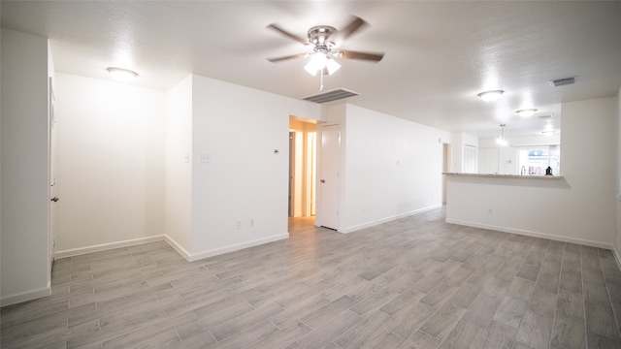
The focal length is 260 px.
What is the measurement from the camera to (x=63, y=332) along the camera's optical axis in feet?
6.78

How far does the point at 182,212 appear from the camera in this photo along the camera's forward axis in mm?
3797

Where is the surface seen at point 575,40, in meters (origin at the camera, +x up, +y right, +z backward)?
(1.25, 2.47, -2.42)

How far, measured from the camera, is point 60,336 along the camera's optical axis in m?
2.00

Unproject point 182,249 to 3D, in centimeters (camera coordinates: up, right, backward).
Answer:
(-108, -184, -374)

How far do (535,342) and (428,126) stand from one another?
21.3ft

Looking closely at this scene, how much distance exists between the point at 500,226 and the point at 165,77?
666 centimetres

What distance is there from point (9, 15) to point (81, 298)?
101 inches

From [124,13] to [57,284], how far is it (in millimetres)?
2883

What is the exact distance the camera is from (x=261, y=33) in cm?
238

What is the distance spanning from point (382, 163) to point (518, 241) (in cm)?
286

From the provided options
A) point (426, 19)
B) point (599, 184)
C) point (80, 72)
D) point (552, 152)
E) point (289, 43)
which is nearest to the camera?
point (426, 19)

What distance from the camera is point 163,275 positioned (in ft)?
10.2

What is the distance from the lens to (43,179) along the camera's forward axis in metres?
2.54

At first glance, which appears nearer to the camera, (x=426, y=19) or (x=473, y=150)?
(x=426, y=19)

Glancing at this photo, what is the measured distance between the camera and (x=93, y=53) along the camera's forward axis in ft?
9.50

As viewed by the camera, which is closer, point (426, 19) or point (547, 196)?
point (426, 19)

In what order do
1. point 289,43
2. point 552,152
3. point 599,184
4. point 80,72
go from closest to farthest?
point 289,43 → point 80,72 → point 599,184 → point 552,152

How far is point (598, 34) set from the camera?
2.31 meters

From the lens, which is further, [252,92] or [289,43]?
[252,92]

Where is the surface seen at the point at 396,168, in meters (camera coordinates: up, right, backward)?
(0.16, 2.14, -6.47)

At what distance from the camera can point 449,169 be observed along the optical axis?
902 cm

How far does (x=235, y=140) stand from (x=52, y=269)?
108 inches
